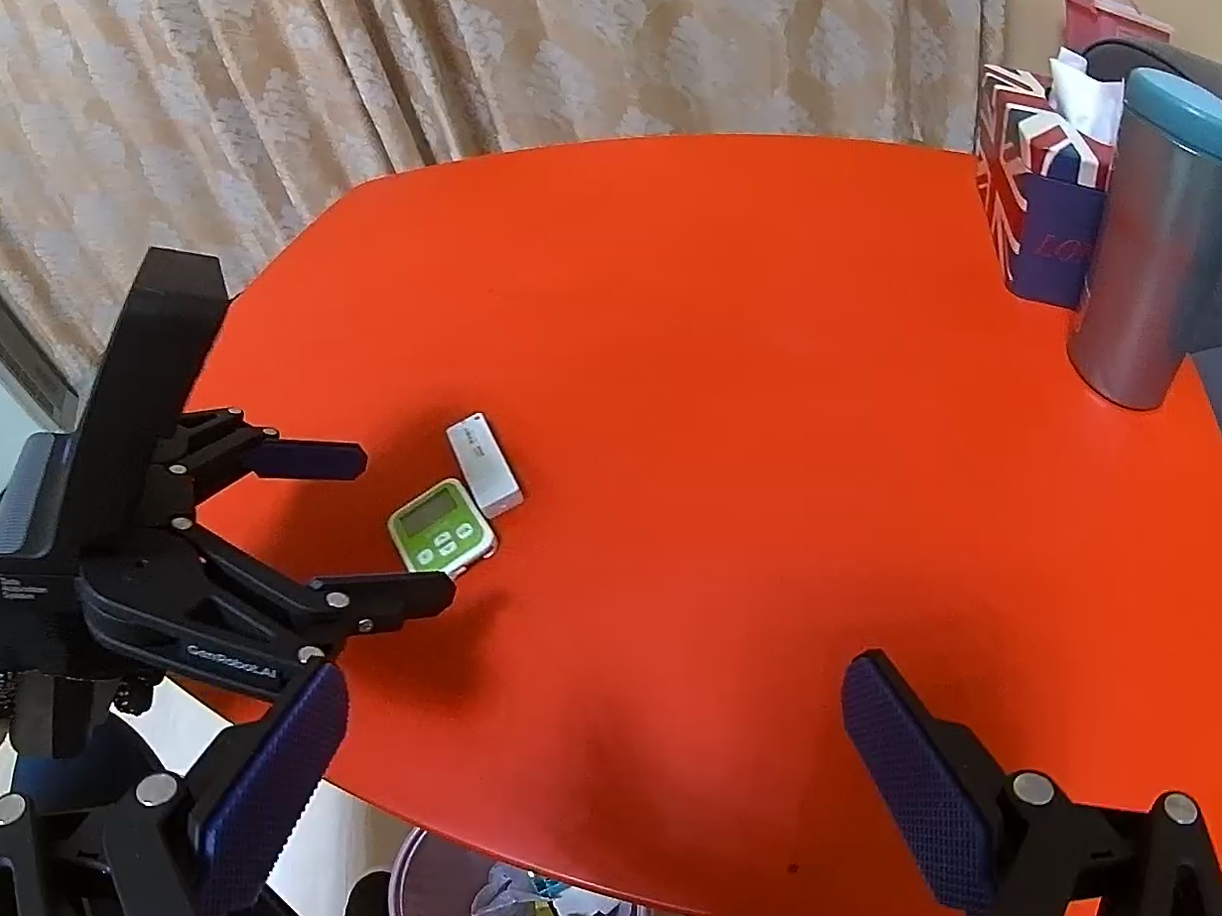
Edge to edge, the green gadget spans 40 millimetres.
